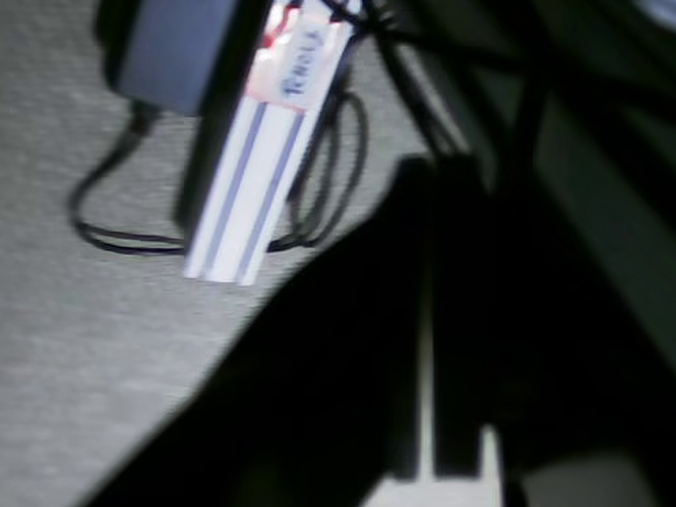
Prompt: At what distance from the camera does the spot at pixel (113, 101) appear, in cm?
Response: 62.7 cm.

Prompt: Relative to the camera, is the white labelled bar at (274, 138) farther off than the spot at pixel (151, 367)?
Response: No.

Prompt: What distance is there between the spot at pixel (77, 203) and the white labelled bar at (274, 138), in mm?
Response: 197 mm.

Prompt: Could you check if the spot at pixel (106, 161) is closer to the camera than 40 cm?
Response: No.

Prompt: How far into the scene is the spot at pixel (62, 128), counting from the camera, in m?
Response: 0.638 m.

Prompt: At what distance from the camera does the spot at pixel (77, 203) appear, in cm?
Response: 67.7 cm.

